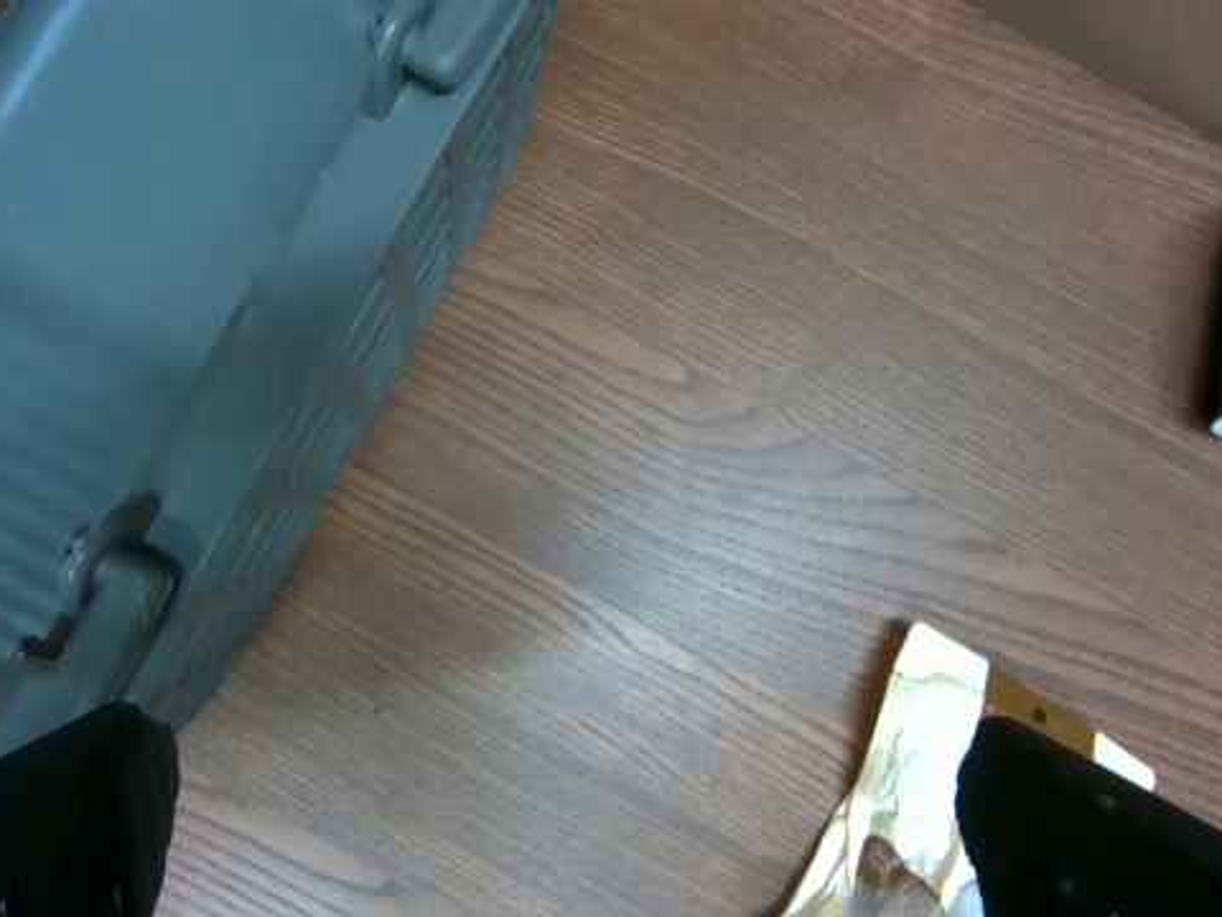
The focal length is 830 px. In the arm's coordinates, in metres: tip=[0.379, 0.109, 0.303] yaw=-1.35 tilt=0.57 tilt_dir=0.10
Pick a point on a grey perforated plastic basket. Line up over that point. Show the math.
Grey perforated plastic basket: at (113, 212)
Where the gripper would land: (506, 597)
Offset right in the picture ≈ -0.191 m
Offset up in the picture ≈ 0.181 m
Picture right, in the arm's axes = (cos(yaw), sin(yaw)) = (cos(-1.35), sin(-1.35)) = (0.219, -0.976)
Picture up, in the arm's axes = (-sin(yaw), cos(yaw)) = (0.976, 0.219)
Move = offset right * picture right + offset up * picture up = -0.191 * (0.219, -0.976) + 0.181 * (0.976, 0.219) = (0.135, 0.226) m
Goal = tip + move = (0.379, 0.109) + (0.135, 0.226) = (0.514, 0.335) m
Length of the move = sqrt(0.135^2 + 0.226^2) = 0.263 m
Lined up to begin with (within 0.02 m)? 0.263 >= 0.02, so no
